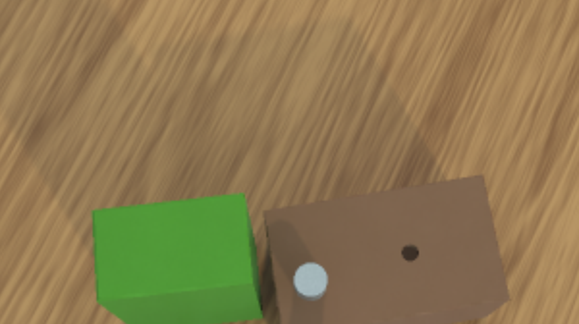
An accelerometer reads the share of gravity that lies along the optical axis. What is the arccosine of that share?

Approximately 14°

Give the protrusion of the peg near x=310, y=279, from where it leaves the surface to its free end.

Approximately 1.0 centimetres

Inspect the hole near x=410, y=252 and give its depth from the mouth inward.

Approximately 0.4 centimetres

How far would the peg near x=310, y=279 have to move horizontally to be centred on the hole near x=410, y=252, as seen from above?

Approximately 3.1 centimetres

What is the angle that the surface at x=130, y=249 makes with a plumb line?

Approximately 90°

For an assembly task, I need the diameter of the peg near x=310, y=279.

Approximately 0.9 centimetres

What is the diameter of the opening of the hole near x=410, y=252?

Approximately 0.5 centimetres

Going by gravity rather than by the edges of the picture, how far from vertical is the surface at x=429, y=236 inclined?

Approximately 90°

